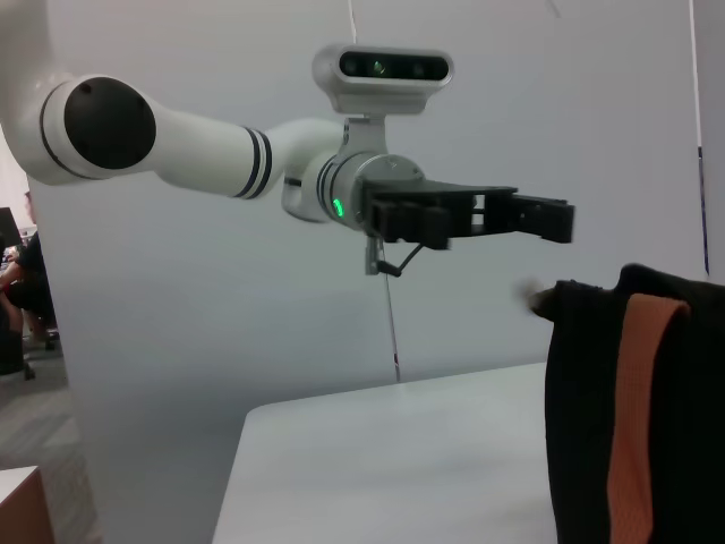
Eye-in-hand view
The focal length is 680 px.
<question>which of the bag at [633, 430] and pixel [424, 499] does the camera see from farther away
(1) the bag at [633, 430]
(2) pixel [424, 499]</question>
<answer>(2) pixel [424, 499]</answer>
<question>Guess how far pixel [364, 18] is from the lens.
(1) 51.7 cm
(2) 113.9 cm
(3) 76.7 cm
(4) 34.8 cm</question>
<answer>(3) 76.7 cm</answer>
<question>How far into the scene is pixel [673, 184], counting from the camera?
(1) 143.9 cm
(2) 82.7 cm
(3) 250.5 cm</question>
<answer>(2) 82.7 cm</answer>
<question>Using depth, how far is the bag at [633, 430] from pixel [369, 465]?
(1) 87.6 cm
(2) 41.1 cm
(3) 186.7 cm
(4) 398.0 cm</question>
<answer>(2) 41.1 cm</answer>
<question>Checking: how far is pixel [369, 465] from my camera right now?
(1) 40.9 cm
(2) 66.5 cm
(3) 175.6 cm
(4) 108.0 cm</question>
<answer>(2) 66.5 cm</answer>
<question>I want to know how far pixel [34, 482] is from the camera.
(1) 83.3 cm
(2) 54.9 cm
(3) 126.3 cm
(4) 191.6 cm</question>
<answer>(3) 126.3 cm</answer>
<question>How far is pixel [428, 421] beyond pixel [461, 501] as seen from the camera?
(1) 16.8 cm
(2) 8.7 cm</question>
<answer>(1) 16.8 cm</answer>
